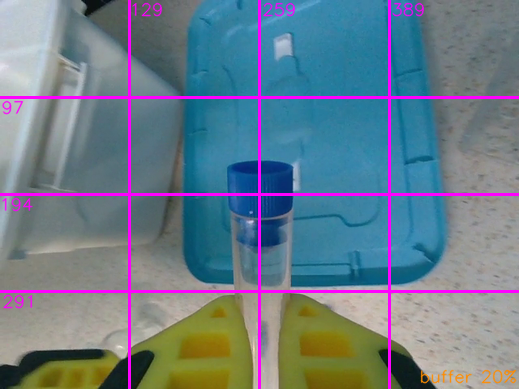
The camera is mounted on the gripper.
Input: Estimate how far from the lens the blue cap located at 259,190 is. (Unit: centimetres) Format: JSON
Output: {"answer_cm": 7.2}
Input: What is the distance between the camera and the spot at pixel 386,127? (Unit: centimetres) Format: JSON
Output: {"answer_cm": 26.3}
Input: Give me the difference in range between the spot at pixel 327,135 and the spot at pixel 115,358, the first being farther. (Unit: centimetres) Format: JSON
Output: {"answer_cm": 12.2}
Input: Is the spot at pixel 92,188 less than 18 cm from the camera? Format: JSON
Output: {"answer": false}
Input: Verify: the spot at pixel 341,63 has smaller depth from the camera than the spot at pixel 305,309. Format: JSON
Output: {"answer": false}
